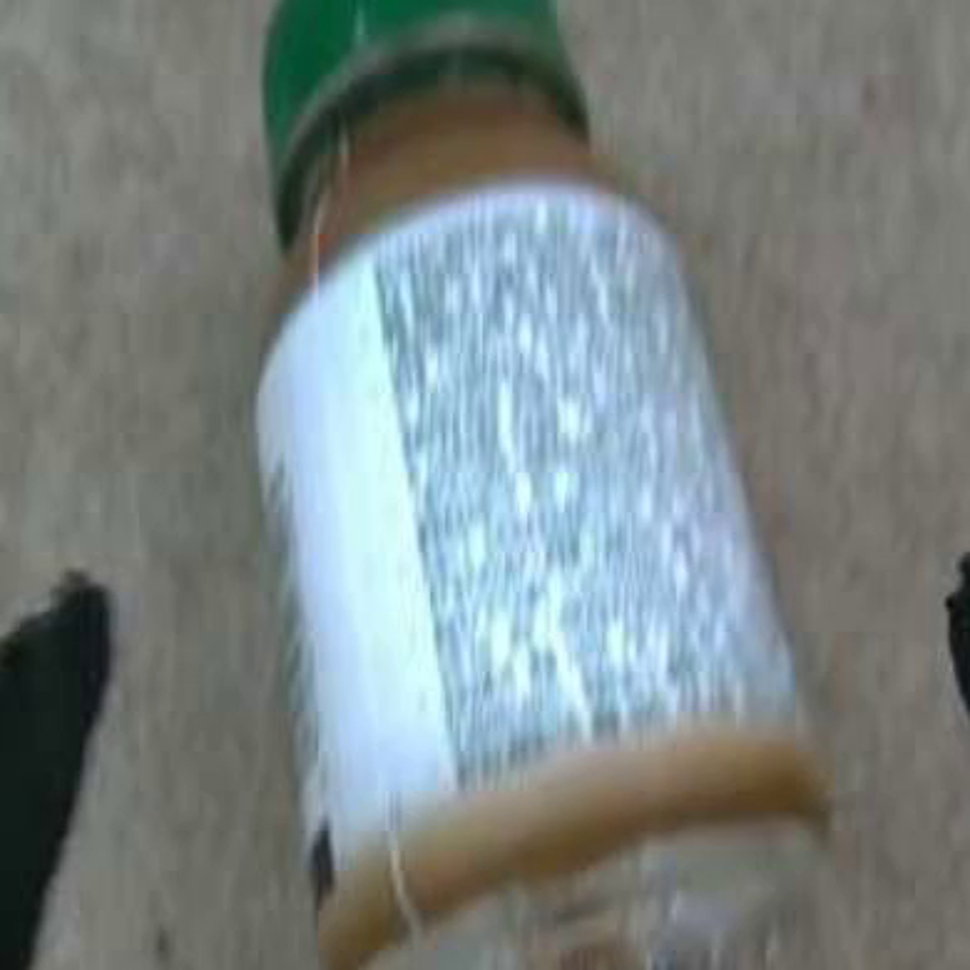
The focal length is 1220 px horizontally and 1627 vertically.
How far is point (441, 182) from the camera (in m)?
0.131
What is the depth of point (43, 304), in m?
0.177
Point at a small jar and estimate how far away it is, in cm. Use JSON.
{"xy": [498, 448], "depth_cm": 11.9}
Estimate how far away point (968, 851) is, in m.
0.145
